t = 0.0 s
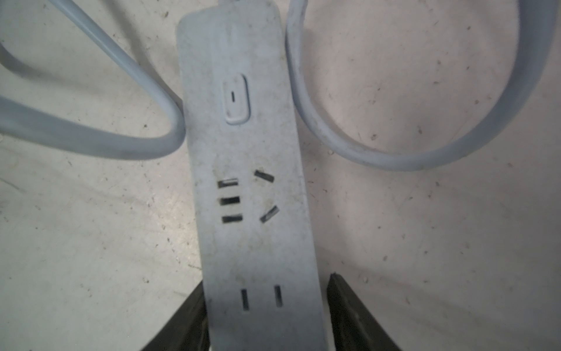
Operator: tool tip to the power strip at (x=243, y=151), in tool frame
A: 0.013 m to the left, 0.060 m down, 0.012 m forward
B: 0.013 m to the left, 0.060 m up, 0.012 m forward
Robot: B: 0.013 m to the left, 0.060 m up, 0.012 m forward
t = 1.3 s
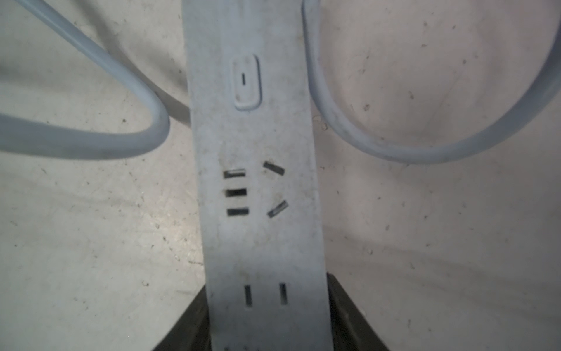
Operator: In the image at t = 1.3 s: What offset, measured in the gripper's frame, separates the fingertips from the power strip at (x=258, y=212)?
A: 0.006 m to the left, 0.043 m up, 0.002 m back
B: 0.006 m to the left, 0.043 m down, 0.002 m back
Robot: A: 0.006 m to the left, 0.043 m up, 0.002 m back
